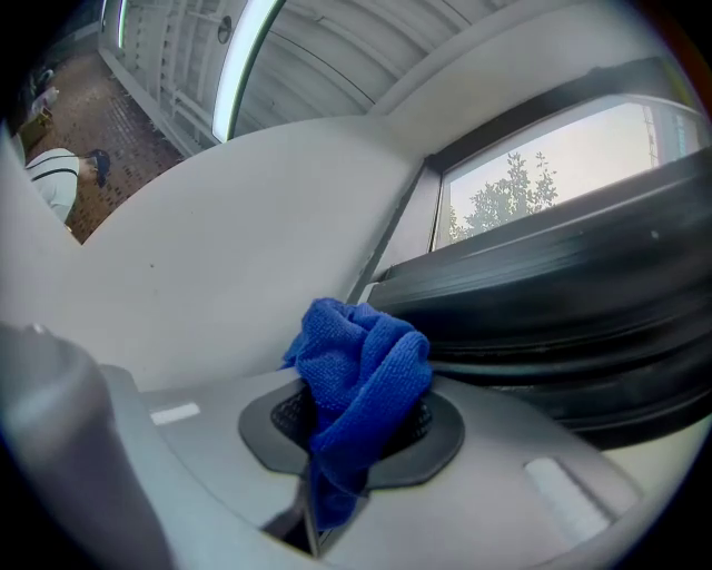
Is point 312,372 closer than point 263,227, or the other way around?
point 312,372

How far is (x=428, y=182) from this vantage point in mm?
490

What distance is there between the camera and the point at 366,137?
40.1 centimetres

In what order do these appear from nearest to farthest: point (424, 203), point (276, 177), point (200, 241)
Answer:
point (200, 241), point (276, 177), point (424, 203)

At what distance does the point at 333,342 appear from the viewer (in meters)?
0.076

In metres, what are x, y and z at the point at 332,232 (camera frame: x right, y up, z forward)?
(-0.035, 0.073, 0.243)

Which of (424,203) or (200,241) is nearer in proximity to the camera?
(200,241)

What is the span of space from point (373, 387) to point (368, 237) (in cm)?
25.6

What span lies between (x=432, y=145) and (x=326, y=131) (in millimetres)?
610

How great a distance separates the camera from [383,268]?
23.4cm

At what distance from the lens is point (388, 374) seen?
0.064 meters

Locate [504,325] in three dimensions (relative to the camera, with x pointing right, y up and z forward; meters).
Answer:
(0.077, -0.023, 0.069)

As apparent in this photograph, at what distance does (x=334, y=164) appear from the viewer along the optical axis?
0.286m

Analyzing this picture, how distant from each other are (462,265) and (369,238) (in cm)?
21.0

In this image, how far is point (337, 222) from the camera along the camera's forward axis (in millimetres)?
255

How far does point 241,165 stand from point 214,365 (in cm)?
24.3

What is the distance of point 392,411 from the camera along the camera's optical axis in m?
0.061

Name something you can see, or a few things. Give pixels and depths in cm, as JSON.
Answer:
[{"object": "cloth", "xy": [367, 373], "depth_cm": 7.3}]
